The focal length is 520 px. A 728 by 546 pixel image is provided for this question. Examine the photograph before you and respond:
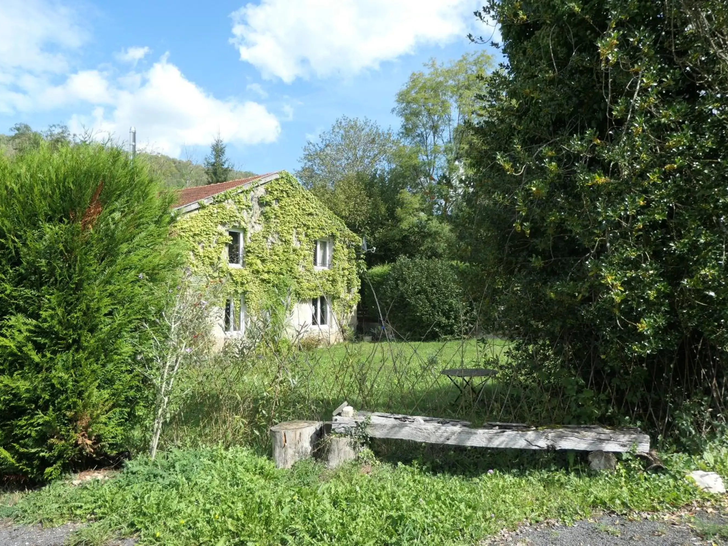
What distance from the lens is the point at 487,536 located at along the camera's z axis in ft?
12.8

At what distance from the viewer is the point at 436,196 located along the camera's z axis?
98.1ft

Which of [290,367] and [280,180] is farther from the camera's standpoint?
[280,180]

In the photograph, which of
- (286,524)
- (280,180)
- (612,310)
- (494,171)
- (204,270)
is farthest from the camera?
(280,180)

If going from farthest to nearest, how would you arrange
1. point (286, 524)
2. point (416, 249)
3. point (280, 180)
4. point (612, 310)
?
point (416, 249) > point (280, 180) > point (612, 310) > point (286, 524)

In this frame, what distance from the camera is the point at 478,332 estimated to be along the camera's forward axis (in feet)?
21.6

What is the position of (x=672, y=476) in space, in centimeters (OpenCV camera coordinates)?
(286, 189, 488)

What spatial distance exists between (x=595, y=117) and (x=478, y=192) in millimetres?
1451

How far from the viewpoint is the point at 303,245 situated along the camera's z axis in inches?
829

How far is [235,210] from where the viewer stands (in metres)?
18.4

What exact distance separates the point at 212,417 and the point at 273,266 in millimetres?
14051

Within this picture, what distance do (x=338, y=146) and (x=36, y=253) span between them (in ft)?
128

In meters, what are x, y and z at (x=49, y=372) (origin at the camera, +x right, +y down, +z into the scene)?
(-2.96, 0.94, 4.79)

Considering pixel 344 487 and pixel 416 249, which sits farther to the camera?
pixel 416 249

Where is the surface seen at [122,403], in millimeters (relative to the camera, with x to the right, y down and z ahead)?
(-2528, 1359, 5344)

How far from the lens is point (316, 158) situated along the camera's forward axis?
140ft

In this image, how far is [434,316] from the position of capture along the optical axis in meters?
21.9

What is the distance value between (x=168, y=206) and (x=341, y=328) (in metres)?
2.63

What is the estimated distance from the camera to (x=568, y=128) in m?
5.52

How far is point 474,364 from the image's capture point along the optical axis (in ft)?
23.4

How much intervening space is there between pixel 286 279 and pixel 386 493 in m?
15.5

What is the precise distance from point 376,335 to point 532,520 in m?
11.8
